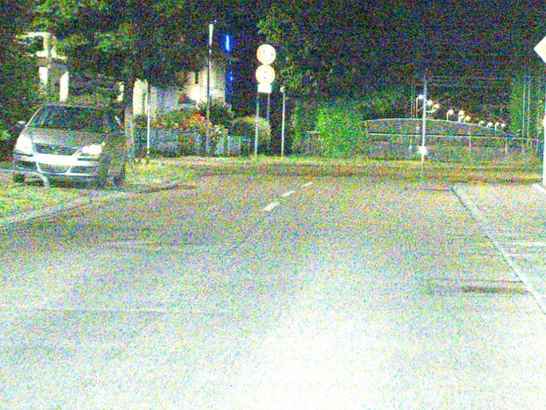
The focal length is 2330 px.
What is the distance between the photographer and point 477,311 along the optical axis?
688 inches

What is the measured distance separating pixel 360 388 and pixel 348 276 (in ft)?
25.8

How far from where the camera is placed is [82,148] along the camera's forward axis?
40355 mm

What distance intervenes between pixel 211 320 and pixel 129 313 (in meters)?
0.72

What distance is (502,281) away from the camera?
20.7 metres

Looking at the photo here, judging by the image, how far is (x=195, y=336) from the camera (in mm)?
15107

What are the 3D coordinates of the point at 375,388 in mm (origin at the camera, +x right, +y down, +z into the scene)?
(560, 990, 12683)

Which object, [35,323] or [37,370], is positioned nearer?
[37,370]

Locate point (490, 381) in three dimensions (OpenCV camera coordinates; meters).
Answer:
(1.23, 0.99, 13.11)

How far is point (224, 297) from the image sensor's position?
18.1 meters

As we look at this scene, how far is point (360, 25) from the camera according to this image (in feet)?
245

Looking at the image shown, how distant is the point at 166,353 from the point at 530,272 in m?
8.08

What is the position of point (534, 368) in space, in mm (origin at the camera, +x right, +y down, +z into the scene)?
(1552, 963, 13825)

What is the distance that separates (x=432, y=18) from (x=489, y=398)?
65.3 metres

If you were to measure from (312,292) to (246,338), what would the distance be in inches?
148

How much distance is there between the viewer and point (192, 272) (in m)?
20.2

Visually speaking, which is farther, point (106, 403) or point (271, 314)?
point (271, 314)

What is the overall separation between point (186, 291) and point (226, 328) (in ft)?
9.15

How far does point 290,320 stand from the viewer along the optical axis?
16419 mm

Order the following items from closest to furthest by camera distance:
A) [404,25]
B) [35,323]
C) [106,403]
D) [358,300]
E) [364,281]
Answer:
1. [106,403]
2. [35,323]
3. [358,300]
4. [364,281]
5. [404,25]

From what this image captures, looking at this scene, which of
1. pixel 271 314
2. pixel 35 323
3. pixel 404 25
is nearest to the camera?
pixel 35 323

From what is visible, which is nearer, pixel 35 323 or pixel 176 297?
pixel 35 323

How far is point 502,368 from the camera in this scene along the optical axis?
1383cm
